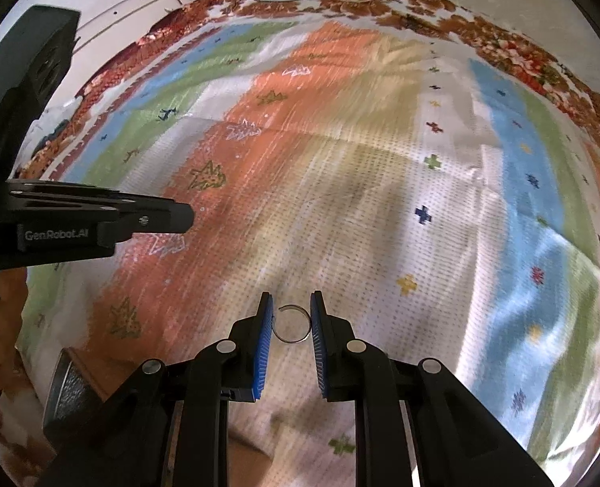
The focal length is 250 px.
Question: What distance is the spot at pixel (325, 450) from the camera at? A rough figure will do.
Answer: 4 in

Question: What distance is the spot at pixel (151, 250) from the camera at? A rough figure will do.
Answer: 7 in

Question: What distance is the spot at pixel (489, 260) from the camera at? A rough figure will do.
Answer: 6 in

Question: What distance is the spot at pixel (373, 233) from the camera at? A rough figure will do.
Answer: 7 in

